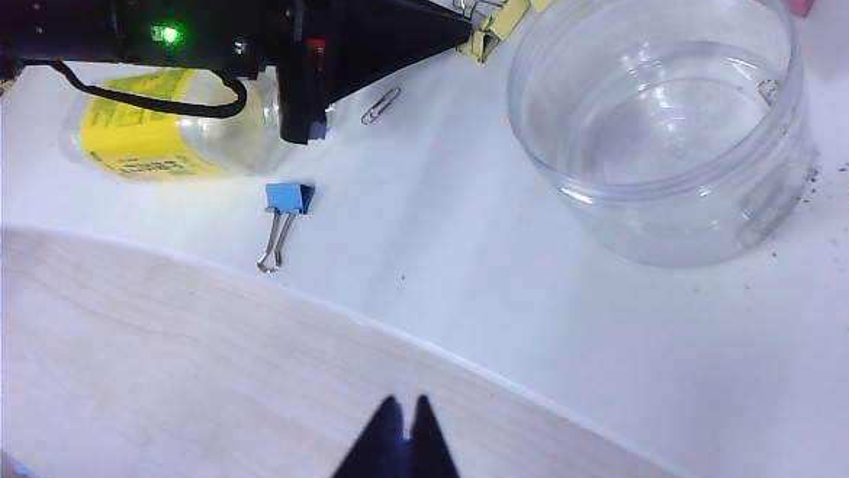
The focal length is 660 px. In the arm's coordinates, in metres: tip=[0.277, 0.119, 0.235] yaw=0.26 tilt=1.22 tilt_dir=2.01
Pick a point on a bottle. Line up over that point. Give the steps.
Bottle: at (137, 143)
Where the gripper would land: below the image
Offset right in the image ≈ -0.247 m
Offset up in the image ≈ 0.186 m
Image right, in the arm's axes = (cos(yaw), sin(yaw)) = (cos(0.26), sin(0.26)) = (0.966, 0.257)
Image up, in the arm's axes = (-sin(yaw), cos(yaw)) = (-0.257, 0.966)
Move = offset right × image right + offset up × image up = -0.247 × (0.966, 0.257) + 0.186 × (-0.257, 0.966) = (-0.286, 0.116) m
New position = tip + move = (0.277, 0.119) + (-0.286, 0.116) = (-0.009, 0.235) m
Distance to move = √((-0.286)² + 0.116²) = 0.309 m
Lined up already (within 0.02 m)? 0.309 ≥ 0.02, so no
